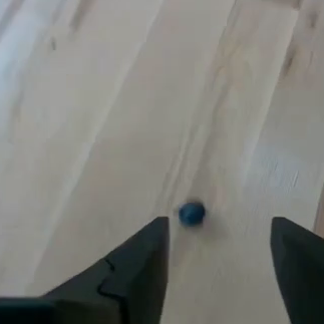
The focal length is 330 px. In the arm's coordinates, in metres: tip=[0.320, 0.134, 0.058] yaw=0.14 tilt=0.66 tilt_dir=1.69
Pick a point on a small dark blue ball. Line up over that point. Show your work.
Small dark blue ball: pixel (192, 214)
Where the gripper would land: (214, 252)
Error right in the image ≈ -0.012 m
Error up in the image ≈ 0.019 m
Image right, in the arm's axes = (cos(yaw), sin(yaw)) = (cos(0.14), sin(0.14)) = (0.990, 0.140)
Image up, in the arm's axes = (-sin(yaw), cos(yaw)) = (-0.140, 0.990)
Move = error right × image right + error up × image up = -0.012 × (0.990, 0.140) + 0.019 × (-0.140, 0.990) = (-0.015, 0.017) m
Target = tip + move = (0.320, 0.134) + (-0.015, 0.017) = (0.305, 0.151) m
Length of the move = √((-0.015)² + 0.017²) = 0.023 m
Already lined up (within 0.02 m)? 0.023 ≥ 0.02, so no
